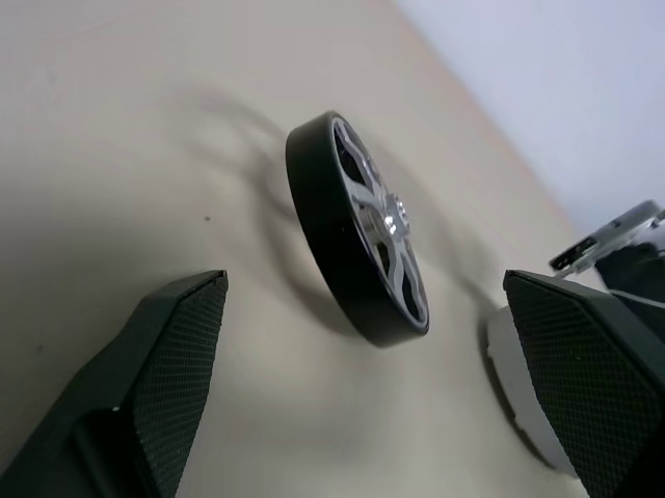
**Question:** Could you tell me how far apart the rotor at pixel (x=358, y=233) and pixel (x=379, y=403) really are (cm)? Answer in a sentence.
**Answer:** It's about 6.3 cm.

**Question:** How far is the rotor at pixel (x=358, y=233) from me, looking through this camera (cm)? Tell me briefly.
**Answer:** About 10.2 cm from the camera.

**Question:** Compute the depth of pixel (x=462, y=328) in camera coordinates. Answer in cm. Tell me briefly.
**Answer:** Estimated at 21.5 cm.

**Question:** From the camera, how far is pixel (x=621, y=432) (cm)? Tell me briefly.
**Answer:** Depth: 6.2 cm.

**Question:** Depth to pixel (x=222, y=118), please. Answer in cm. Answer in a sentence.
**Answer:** It's about 15.0 cm away.

